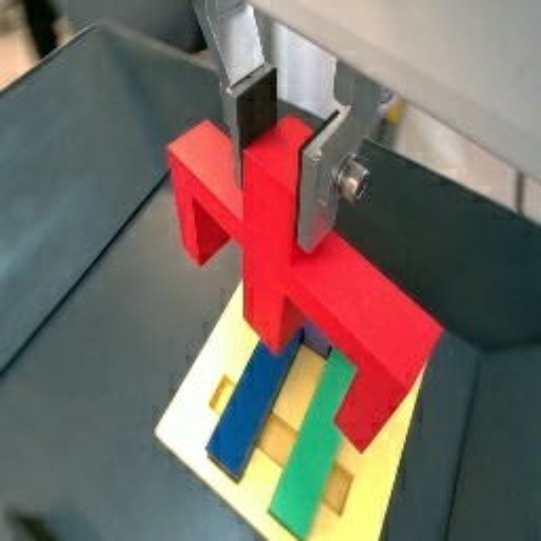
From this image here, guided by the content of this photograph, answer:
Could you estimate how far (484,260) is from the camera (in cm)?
37.3

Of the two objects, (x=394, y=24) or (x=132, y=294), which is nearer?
(x=394, y=24)

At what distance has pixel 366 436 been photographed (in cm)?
17.2

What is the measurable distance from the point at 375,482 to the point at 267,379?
13.0 centimetres

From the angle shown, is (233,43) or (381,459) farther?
(381,459)

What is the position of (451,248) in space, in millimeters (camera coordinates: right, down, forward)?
(222, -20, 390)

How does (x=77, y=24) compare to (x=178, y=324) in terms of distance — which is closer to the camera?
(x=178, y=324)

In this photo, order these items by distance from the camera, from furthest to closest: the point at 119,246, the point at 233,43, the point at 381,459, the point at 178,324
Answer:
1. the point at 119,246
2. the point at 178,324
3. the point at 381,459
4. the point at 233,43

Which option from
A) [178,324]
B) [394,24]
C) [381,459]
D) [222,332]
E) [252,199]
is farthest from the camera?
[178,324]

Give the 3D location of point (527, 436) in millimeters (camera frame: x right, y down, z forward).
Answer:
(276, 131, 343)

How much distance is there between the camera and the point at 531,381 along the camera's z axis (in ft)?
1.211

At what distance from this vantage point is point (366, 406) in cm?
15.7

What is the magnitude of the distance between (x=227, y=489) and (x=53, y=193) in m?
0.401

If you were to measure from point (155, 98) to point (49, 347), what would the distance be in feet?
1.078

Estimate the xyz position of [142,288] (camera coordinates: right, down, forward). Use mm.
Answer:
(-181, 20, 489)

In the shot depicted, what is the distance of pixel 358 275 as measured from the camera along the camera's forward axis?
0.152 m

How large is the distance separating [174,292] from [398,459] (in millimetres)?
332

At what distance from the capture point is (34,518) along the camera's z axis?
0.357m

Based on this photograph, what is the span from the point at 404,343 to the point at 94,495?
0.383m

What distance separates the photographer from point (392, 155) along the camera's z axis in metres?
0.381

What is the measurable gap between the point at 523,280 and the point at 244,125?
374mm

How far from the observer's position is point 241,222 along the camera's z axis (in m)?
0.165

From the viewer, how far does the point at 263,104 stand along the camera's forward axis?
0.448 feet
